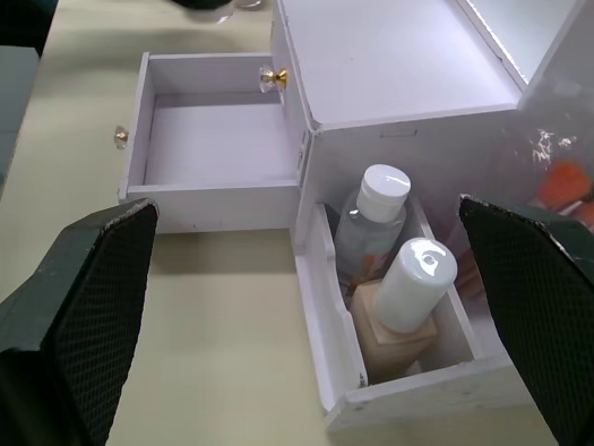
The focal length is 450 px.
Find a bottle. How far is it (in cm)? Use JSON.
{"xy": [373, 213], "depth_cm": 21.6}
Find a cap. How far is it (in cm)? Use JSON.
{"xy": [386, 185], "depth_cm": 20.9}
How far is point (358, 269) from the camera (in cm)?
24.4
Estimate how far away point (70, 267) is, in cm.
6.6
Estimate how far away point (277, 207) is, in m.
0.294
